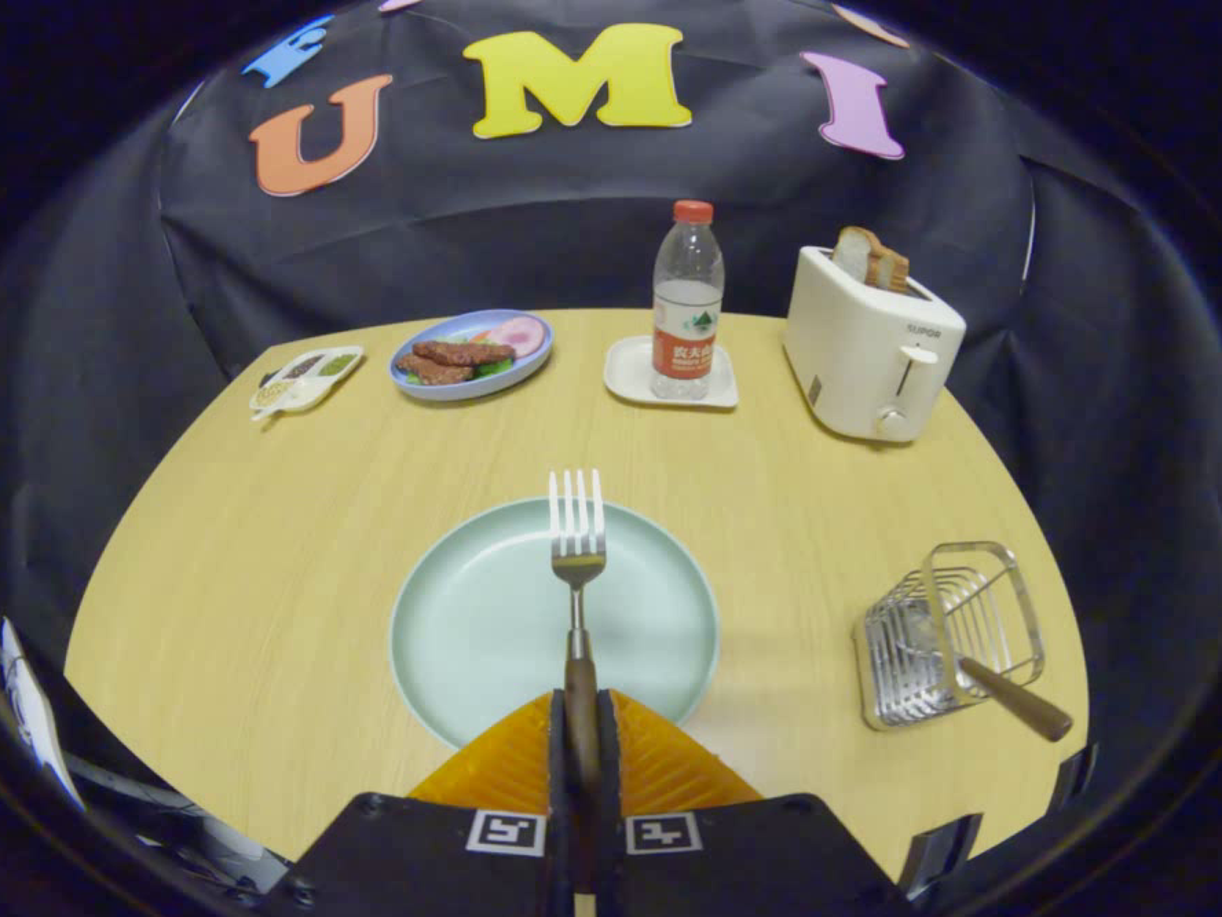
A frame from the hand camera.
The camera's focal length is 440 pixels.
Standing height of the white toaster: 17.2 centimeters
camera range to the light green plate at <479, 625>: 27.9 centimeters
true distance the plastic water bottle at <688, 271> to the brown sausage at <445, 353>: 30.1 centimeters
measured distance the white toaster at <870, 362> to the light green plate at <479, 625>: 39.4 centimeters
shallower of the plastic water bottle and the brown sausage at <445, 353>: The plastic water bottle
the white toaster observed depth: 31.0 centimeters
